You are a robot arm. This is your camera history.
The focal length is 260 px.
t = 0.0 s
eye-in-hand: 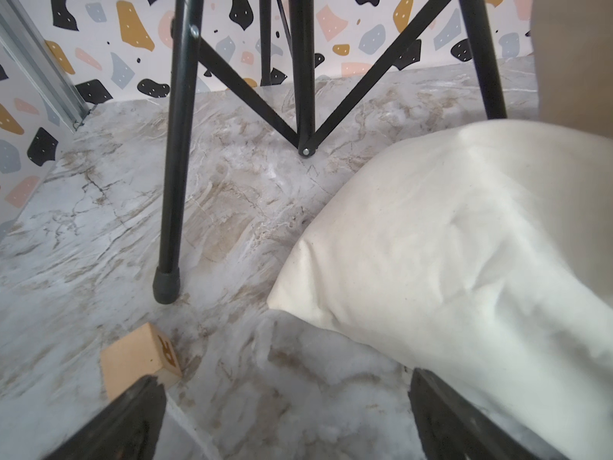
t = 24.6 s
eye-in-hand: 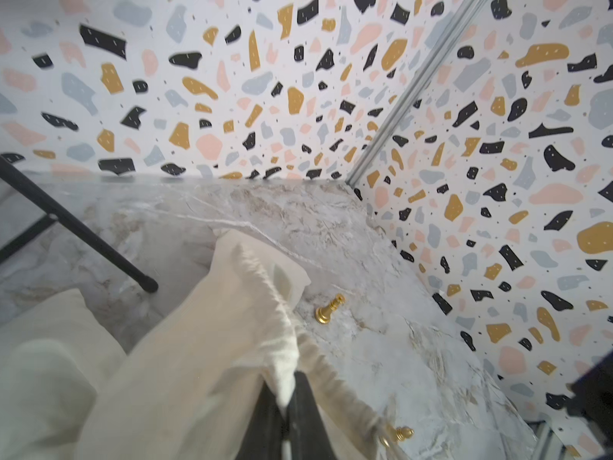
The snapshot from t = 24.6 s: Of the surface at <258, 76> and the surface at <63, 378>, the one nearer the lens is the surface at <63, 378>.
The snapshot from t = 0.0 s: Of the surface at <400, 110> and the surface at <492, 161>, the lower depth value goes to the surface at <492, 161>.
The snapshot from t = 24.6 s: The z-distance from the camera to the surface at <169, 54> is 39.9 centimeters.
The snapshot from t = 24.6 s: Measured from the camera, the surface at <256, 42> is 45.6 centimeters away.
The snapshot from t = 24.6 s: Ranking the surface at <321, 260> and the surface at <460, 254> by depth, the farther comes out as the surface at <460, 254>.
